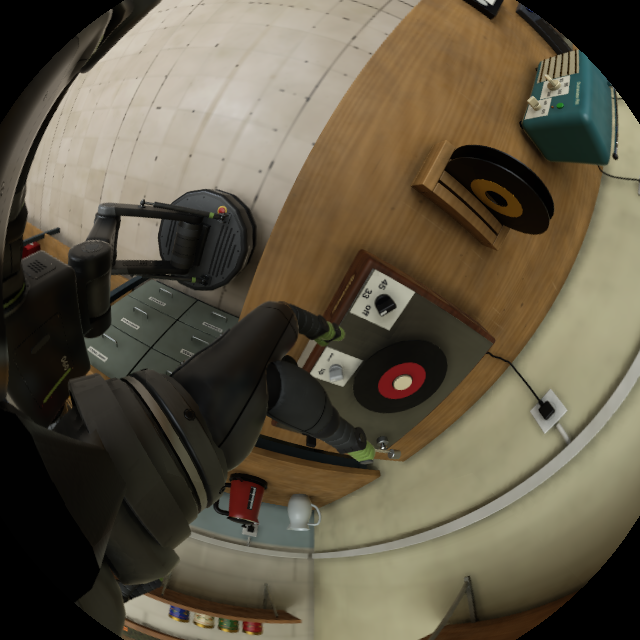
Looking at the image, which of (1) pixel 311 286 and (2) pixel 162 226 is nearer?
(1) pixel 311 286

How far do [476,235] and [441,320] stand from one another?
0.572 ft

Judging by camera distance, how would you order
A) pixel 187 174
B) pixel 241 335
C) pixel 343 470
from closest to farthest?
pixel 241 335 → pixel 343 470 → pixel 187 174

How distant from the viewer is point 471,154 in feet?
0.632

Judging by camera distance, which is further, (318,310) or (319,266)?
(318,310)

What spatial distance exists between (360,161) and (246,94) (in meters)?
1.183

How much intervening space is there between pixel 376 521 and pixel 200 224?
148.6 centimetres

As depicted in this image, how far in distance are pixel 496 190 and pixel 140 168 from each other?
173.8 centimetres

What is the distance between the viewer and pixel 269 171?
3.261ft

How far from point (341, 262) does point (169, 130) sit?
57.68 inches

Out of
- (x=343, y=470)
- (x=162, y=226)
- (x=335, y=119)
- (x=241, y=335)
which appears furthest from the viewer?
(x=162, y=226)

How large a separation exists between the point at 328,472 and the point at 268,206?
4.258 feet

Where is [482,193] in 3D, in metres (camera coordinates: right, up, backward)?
(0.241, 0.188, -0.237)

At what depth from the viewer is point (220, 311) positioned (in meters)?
1.286

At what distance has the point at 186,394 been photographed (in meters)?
0.064

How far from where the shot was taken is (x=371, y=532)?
0.639m

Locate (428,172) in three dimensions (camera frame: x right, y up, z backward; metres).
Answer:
(0.156, 0.213, -0.251)

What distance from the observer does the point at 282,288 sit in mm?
392

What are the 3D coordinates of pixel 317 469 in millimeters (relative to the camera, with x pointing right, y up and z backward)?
(-10, -576, -740)

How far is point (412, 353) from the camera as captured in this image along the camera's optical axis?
1.096 feet

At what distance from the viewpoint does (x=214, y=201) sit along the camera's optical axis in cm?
84.5

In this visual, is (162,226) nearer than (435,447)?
No

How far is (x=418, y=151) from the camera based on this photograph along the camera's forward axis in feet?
0.893
